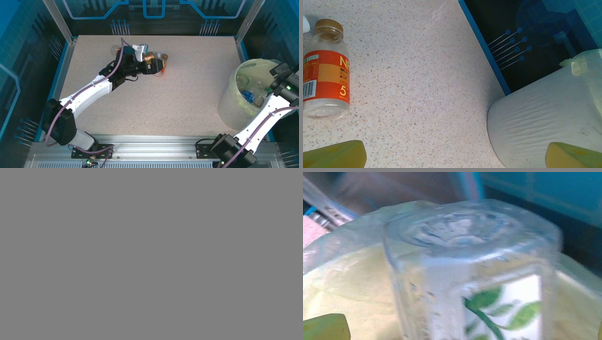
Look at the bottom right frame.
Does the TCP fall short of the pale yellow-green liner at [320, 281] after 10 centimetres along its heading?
no
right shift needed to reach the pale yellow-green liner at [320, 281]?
no
